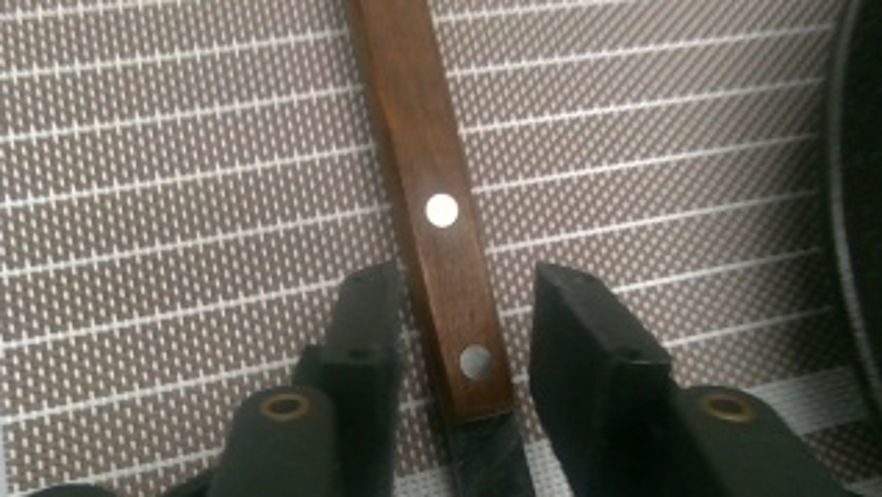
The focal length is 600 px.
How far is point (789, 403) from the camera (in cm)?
12.0
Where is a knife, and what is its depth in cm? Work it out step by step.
Pixel: (414, 123)
Endpoints: (418, 312), (491, 296)
Size in the image = sqrt((491 - 418)^2 + (312 - 296)^2) = 75 px
Physical size ≈ 1.3 cm
Distance from the camera = focal length * physical size / size in the image = 600 * 1.3 / 75 = 10.4 cm
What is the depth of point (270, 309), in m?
0.112
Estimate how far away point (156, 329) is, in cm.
10.8
